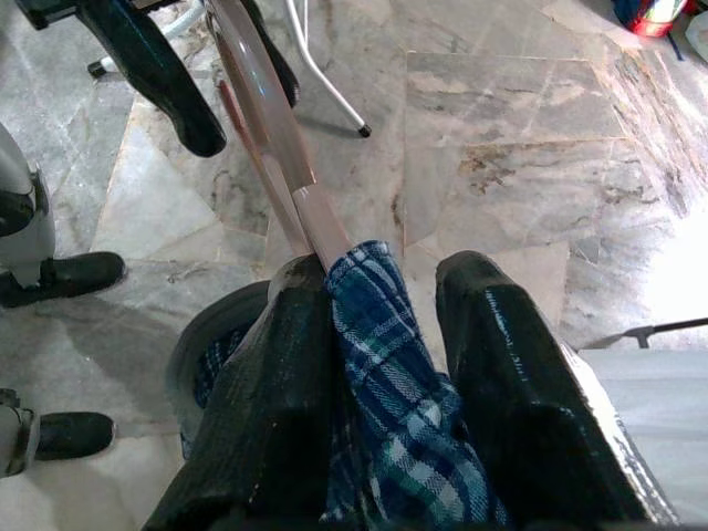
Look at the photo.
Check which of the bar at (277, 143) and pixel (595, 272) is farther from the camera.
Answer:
pixel (595, 272)
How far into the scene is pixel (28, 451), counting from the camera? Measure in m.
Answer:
0.457 m
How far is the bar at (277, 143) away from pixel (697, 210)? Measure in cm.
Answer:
177.8 cm
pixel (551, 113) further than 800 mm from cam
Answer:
yes
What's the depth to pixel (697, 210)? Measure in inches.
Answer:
57.4 in
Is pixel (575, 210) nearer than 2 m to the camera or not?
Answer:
yes
